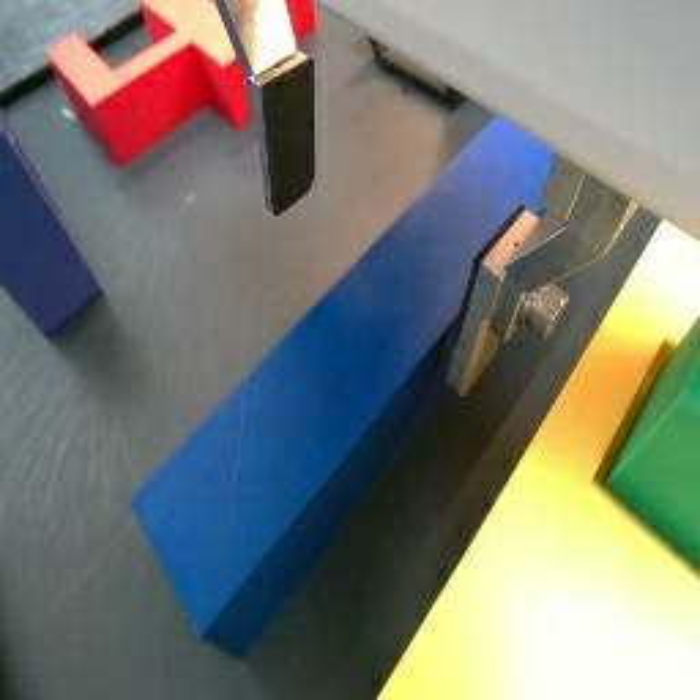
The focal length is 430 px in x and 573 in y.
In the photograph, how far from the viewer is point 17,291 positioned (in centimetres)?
17.9

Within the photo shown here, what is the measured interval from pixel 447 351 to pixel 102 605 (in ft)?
0.435

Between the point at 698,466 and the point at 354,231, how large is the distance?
0.158 meters

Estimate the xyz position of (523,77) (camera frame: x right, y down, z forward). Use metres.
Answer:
(0.027, -0.030, 0.062)

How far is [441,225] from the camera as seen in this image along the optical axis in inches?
6.14

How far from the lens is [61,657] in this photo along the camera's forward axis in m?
0.136

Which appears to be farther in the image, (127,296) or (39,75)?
(39,75)

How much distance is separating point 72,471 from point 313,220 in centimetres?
13.4

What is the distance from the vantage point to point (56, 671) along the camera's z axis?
0.134 metres

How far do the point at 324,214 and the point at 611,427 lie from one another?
0.153 m

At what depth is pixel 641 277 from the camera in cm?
11.9

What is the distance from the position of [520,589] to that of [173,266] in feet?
0.602

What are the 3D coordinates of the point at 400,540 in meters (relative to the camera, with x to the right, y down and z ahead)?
(0.020, 0.047, 0.145)

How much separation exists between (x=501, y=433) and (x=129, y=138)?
0.761 ft

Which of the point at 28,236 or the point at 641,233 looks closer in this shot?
the point at 28,236

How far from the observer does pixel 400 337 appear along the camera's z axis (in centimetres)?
13.6

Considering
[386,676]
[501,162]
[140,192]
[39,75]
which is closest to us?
[386,676]

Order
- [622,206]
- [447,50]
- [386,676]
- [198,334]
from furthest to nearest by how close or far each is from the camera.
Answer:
[198,334], [386,676], [622,206], [447,50]

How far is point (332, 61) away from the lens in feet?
0.924

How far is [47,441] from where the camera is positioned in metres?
0.171

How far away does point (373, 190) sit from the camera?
0.732 feet

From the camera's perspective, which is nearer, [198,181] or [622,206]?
[622,206]

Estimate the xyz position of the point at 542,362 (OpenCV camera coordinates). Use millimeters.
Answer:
(81, 3, 171)
